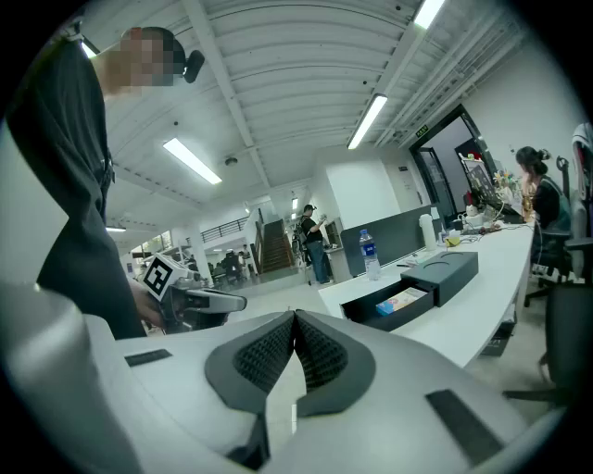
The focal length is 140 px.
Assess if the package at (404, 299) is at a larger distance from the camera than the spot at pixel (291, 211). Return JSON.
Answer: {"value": false}
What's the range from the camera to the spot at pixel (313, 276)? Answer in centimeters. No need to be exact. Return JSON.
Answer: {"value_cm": 347}
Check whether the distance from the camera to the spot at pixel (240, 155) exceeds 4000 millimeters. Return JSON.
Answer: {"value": false}
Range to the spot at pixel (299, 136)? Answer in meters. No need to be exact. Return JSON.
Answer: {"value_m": 2.12}
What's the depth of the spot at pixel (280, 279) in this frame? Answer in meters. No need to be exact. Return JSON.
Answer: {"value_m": 3.61}
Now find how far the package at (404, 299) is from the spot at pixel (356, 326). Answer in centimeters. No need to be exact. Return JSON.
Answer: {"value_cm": 36}
